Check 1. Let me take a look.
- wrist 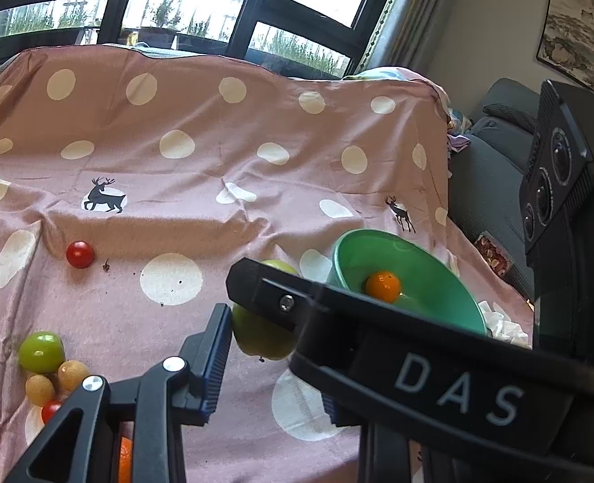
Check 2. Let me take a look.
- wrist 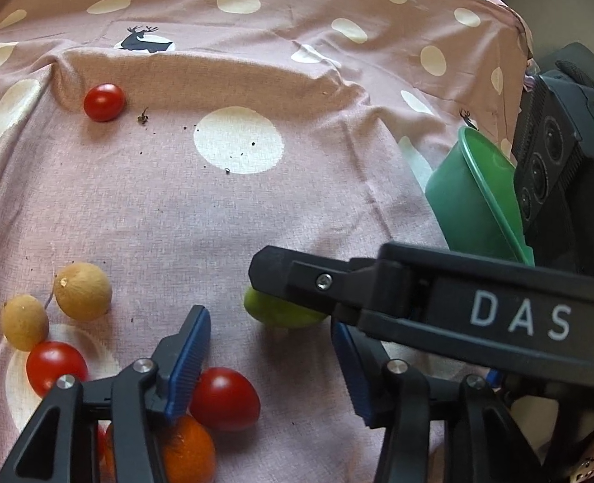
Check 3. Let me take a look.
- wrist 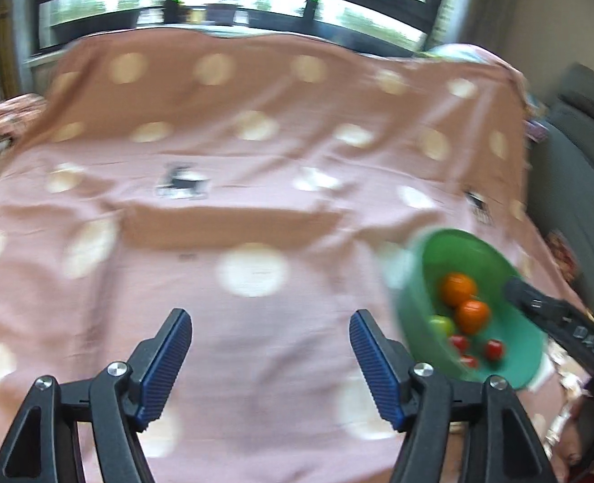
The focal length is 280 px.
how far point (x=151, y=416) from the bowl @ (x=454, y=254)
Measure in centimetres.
About 35.3 cm
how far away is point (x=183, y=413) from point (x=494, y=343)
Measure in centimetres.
About 33.0 cm
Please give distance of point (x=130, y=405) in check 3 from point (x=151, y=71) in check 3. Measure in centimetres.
About 58.4 cm
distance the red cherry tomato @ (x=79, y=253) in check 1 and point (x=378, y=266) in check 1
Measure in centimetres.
About 35.5 cm
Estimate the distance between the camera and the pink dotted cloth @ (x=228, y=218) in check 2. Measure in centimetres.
About 15.3 cm
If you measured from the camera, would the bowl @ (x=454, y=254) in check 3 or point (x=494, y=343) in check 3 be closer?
Point (x=494, y=343) in check 3
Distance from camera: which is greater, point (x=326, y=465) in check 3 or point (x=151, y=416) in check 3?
Point (x=326, y=465) in check 3
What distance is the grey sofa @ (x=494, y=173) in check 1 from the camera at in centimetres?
About 69.8 cm
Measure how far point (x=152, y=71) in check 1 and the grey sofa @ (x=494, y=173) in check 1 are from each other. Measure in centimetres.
About 97.0 cm
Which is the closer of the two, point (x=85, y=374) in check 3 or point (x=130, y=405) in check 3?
Point (x=130, y=405) in check 3
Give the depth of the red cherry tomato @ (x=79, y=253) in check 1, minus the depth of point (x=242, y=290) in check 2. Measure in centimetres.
7.8 cm
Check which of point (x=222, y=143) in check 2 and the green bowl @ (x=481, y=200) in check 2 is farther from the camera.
Point (x=222, y=143) in check 2
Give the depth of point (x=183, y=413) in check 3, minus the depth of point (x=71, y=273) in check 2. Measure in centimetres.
8.8 cm
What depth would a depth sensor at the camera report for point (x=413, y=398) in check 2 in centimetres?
About 6.4 cm
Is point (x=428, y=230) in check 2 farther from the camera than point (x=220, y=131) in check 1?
No
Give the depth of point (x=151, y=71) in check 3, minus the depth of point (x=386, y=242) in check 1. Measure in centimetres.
7.4 cm
